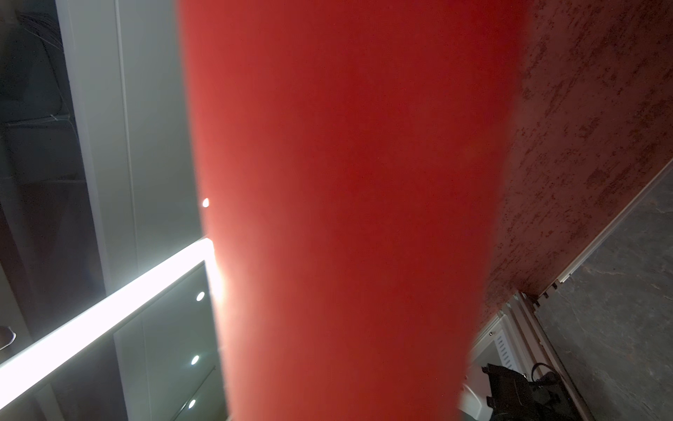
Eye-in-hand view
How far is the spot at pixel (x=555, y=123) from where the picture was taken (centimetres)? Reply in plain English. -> The distance from the camera to the spot at pixel (x=555, y=123) is 49.9 cm.
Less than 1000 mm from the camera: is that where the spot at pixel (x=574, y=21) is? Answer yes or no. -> yes
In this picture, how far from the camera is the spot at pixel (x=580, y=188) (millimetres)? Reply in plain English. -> The camera is separated from the spot at pixel (x=580, y=188) by 523 mm.
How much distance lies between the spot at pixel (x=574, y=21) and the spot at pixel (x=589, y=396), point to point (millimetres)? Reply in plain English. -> The direct distance between the spot at pixel (x=574, y=21) and the spot at pixel (x=589, y=396) works out to 622 mm.
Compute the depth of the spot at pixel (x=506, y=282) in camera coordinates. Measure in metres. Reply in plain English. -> Relative to the camera, the spot at pixel (x=506, y=282) sits at a depth of 0.642 m.
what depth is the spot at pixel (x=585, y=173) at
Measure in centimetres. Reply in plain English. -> Seen from the camera, the spot at pixel (x=585, y=173) lies at a depth of 51.2 cm.
